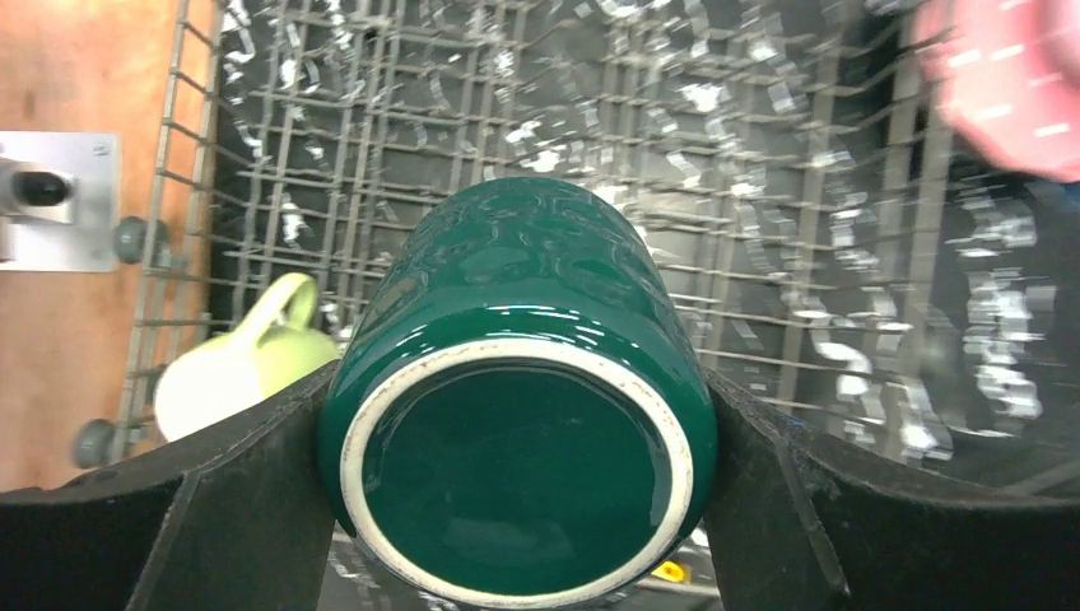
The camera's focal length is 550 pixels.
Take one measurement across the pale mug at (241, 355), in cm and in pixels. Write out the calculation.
Real span ≈ 10.7 cm
Endpoints: (154, 406), (312, 315)
Span in pixels = √((312 − 154)² + (406 − 315)²) = 182 px
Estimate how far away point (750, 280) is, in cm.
39.9
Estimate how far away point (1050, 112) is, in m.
0.360
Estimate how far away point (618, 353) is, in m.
0.097
